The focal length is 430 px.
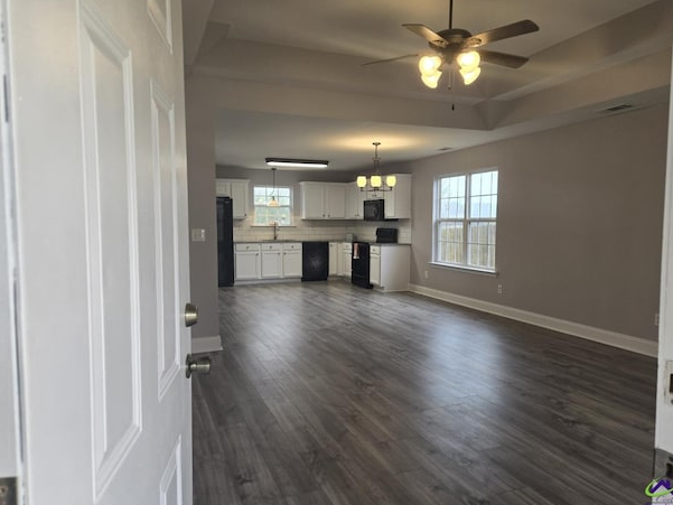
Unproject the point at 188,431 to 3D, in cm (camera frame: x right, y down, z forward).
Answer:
(-38, 46, 111)

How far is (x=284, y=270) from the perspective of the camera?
935 centimetres

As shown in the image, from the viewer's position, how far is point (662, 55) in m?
3.64

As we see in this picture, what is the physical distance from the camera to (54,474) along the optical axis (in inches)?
15.4

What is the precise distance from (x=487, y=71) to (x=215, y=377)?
4102mm

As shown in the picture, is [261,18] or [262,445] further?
[261,18]

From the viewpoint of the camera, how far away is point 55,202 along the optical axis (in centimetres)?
40

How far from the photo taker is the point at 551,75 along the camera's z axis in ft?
13.9

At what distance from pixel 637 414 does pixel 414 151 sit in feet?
16.7

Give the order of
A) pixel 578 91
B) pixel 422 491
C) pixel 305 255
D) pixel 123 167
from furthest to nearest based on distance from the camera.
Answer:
pixel 305 255 > pixel 578 91 > pixel 422 491 > pixel 123 167

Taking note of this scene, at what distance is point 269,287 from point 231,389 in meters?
5.38

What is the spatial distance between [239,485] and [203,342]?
2408mm

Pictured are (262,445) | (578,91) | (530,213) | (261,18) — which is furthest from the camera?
(530,213)

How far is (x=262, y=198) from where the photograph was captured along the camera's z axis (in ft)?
31.8

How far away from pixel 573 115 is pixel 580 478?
3.86 metres

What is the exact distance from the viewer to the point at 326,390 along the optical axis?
342 cm

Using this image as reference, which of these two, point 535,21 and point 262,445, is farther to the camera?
point 535,21

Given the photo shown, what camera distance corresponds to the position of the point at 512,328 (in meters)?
5.39

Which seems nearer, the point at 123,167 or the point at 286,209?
the point at 123,167

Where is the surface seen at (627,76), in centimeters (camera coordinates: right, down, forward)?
(262, -158, 391)

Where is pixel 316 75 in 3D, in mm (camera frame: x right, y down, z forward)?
(-198, -1742, 4275)

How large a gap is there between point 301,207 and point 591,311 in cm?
634

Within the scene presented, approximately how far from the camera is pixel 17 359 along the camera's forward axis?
1.10 feet
